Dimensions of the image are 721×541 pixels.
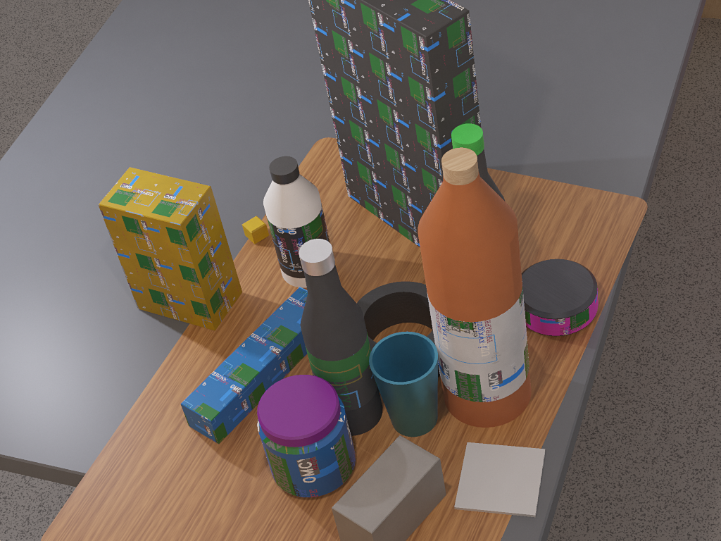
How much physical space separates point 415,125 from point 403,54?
8.8cm

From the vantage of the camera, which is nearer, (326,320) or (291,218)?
(326,320)

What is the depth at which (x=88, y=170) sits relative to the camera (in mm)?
1699

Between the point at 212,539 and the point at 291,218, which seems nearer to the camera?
the point at 212,539

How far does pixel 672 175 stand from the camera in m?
2.46

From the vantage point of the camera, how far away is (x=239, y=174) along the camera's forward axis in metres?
1.65

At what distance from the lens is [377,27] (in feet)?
4.33

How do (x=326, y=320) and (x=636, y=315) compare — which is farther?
(x=636, y=315)

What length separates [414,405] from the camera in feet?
4.24

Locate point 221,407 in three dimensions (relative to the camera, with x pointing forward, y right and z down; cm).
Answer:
(134.7, -13.8, 13.6)

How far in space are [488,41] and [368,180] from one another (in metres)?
0.35

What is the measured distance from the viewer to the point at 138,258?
143.9 centimetres

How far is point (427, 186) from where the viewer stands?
4.659ft

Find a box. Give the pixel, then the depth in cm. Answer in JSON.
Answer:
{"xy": [391, 495], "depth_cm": 121.8}

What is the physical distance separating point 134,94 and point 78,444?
1.905ft

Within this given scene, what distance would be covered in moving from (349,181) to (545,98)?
28.3 cm

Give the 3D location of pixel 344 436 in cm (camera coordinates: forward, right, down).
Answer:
(127.2, -1.5, 15.6)

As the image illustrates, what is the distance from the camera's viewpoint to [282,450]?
125.0 centimetres
